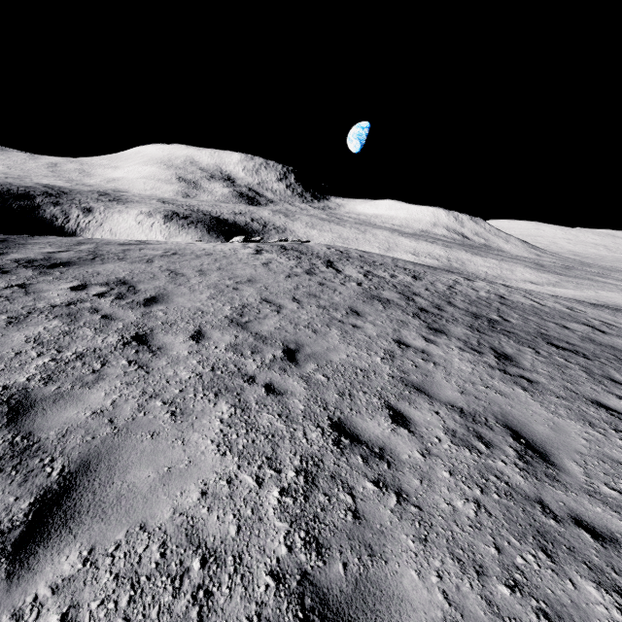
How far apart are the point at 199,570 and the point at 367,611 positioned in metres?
1.28

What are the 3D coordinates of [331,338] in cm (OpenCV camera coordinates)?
(49, 66, 737)

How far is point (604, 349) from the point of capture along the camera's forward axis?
10336mm

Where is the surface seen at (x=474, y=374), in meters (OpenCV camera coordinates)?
(3.54, 1.38, 6.73)

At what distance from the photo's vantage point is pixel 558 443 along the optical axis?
4.79 m

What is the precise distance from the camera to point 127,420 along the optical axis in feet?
12.4

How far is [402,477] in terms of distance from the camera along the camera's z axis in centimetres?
360

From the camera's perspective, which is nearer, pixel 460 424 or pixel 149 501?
pixel 149 501

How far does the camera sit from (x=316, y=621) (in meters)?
2.17

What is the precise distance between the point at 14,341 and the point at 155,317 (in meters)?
2.34

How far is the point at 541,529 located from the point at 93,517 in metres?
4.32

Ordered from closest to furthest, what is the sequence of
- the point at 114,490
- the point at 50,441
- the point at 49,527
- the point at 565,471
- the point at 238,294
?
the point at 49,527 → the point at 114,490 → the point at 50,441 → the point at 565,471 → the point at 238,294

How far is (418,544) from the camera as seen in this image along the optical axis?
284cm

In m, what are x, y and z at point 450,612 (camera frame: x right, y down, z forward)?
(1.06, 2.29, 2.36)

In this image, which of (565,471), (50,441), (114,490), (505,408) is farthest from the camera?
(505,408)

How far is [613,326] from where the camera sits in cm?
1442

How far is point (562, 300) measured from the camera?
776 inches

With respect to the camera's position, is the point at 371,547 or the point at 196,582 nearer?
the point at 196,582

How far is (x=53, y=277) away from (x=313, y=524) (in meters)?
9.24

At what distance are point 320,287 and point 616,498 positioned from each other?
9641 millimetres

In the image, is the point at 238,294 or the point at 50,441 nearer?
the point at 50,441

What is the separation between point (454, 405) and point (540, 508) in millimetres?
1948

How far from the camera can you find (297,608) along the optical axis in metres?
2.22
